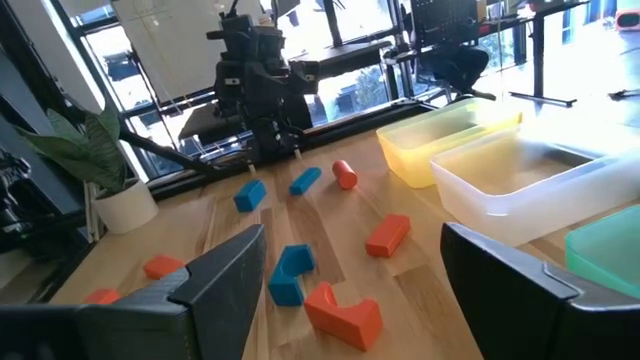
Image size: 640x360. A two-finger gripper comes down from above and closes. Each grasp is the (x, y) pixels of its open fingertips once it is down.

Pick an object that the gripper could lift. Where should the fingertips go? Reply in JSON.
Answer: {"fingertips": [[355, 244], [414, 246]]}

